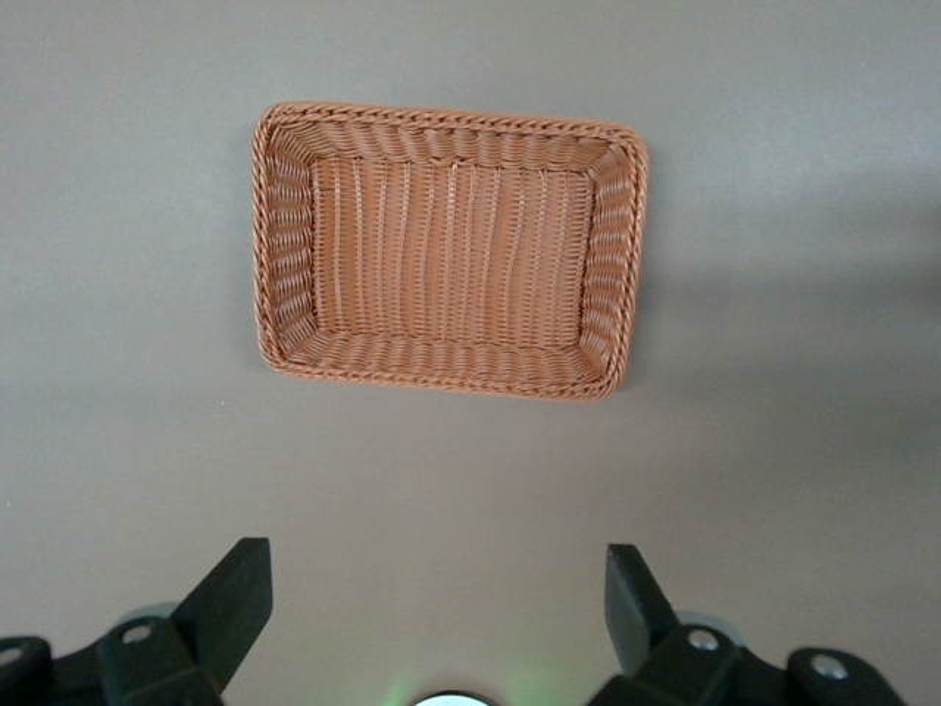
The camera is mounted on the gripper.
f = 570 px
how far from the brown basket at (443, 249) are the gripper tips right now 43.7 cm in a straight line.
